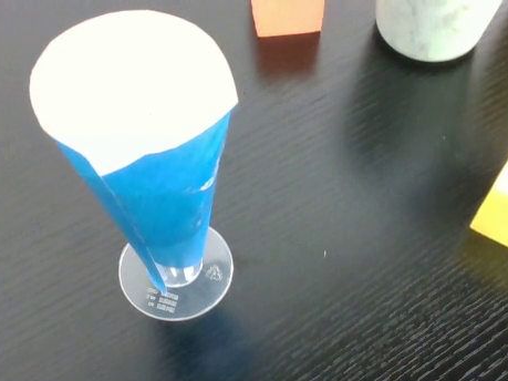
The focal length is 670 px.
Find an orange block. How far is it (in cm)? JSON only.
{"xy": [271, 22], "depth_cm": 37.9}
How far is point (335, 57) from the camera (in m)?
0.382
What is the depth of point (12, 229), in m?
0.322
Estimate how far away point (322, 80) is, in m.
0.373
